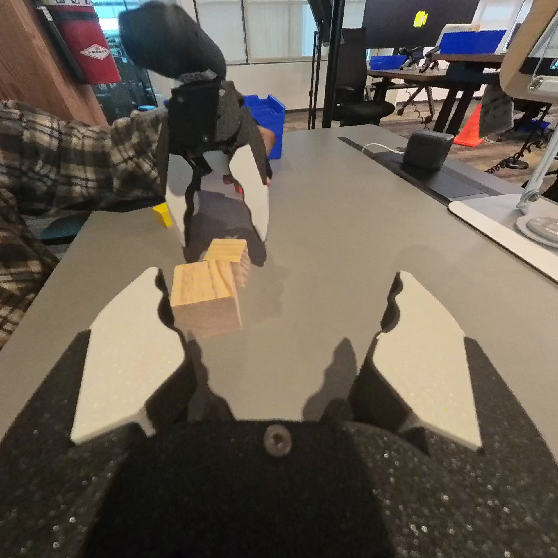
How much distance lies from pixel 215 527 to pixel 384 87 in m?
3.490

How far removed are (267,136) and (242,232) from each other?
129mm

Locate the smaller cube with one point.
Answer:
[229, 253]

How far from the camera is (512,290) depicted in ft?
0.832

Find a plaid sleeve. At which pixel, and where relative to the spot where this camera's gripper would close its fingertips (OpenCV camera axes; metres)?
[60, 157], offset (-0.314, -0.166, 0.193)

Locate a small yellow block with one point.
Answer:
(163,215)

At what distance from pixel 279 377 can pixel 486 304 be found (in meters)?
0.225

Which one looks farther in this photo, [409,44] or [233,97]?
[409,44]

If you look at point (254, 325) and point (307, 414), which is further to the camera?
point (254, 325)

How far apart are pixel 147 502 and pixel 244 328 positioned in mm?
186

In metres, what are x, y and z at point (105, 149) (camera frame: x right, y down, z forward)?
(-0.254, -0.189, 0.342)

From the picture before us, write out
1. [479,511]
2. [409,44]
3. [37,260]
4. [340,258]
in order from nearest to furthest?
[479,511] < [340,258] < [37,260] < [409,44]

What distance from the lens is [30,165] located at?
31.6 centimetres

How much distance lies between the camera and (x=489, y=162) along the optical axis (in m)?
2.566

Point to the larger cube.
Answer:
(205, 296)

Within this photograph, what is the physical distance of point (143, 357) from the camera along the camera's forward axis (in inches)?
2.77

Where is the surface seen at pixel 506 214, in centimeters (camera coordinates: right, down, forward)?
(34.9, -10.0, 35.9)

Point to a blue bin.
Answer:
(267, 121)

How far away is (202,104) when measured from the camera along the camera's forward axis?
21.9 cm

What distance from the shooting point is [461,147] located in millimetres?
2960

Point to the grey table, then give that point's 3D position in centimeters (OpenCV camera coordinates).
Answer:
(332, 211), at (8.7, -11.1, 38.4)

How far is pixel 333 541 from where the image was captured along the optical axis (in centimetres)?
3.7

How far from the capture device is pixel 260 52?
13.033 feet
